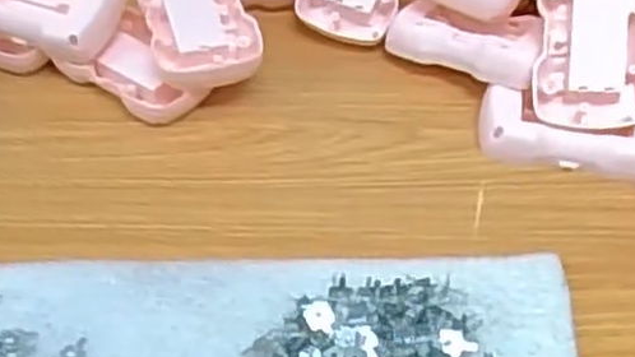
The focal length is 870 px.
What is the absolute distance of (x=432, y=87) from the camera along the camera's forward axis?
0.47 metres

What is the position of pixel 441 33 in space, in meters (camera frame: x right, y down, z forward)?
(0.064, -0.075, 0.462)

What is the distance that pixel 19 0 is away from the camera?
0.46 meters

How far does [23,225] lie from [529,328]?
232 mm

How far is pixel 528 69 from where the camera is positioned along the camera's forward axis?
439 mm

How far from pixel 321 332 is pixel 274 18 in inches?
8.87

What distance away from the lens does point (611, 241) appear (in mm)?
404

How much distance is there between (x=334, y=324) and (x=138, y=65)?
0.637ft

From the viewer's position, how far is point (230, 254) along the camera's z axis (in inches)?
15.22

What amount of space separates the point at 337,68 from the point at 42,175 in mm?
168

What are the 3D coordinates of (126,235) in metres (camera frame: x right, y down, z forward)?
(-0.089, 0.026, 0.402)

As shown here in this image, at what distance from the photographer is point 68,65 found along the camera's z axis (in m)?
0.46

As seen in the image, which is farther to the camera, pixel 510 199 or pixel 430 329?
pixel 510 199

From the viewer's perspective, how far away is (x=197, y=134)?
0.44 metres

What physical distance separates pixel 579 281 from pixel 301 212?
0.13 m

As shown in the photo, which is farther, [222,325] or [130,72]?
[130,72]

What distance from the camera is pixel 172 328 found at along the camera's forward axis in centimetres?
35.4

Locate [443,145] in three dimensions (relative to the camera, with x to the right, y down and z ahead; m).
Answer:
(0.063, -0.016, 0.444)

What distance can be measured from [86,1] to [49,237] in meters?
0.13

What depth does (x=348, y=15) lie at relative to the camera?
0.50 metres

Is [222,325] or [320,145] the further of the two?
[320,145]
